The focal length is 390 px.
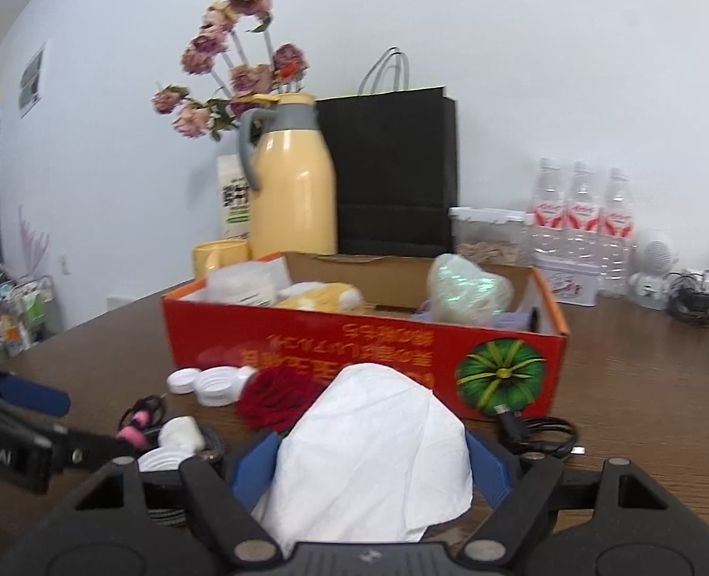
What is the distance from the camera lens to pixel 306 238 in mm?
582

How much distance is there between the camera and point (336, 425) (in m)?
0.129

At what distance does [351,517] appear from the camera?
0.102m

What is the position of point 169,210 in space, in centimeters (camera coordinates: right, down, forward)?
(-52.7, -23.4, 101.9)

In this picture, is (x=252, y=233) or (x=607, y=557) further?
(x=252, y=233)

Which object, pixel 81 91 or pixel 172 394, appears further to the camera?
pixel 81 91

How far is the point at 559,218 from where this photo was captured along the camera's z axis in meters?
0.583

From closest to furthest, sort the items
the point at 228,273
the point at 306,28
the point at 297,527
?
the point at 297,527
the point at 228,273
the point at 306,28

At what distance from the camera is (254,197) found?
576 millimetres

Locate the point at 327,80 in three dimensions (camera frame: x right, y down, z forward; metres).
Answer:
(-0.060, -0.442, 0.745)

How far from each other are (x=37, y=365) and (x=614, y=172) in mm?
894

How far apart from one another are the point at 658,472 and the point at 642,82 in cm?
67.1

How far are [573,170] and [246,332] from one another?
59.7cm

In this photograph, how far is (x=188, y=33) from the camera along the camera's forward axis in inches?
34.03

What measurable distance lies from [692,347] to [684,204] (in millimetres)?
317

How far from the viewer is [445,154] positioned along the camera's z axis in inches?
22.81

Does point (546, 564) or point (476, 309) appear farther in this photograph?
point (476, 309)

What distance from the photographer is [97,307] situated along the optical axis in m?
1.327

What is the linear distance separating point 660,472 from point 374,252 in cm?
55.3

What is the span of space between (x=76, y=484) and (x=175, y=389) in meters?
0.125

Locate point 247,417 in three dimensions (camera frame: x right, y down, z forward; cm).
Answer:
(-7.0, 8.2, 23.8)

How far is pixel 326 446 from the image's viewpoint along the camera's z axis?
12.1 cm

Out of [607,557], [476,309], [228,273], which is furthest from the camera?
[228,273]
